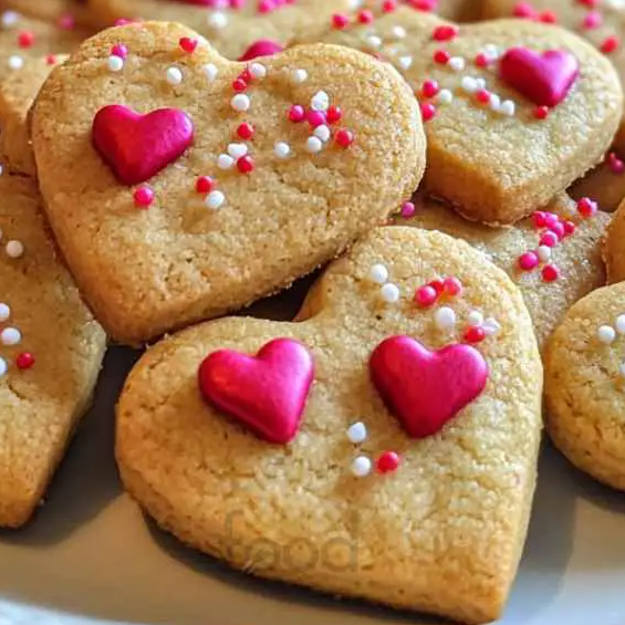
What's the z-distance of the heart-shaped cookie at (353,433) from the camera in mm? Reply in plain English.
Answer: About 227 millimetres.
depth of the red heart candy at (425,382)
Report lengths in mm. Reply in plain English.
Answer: Somewhere near 229 millimetres.
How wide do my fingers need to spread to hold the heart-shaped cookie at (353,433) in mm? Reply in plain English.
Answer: 52 millimetres or so.
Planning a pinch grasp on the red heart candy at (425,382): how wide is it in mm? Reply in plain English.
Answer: Something like 14 millimetres.
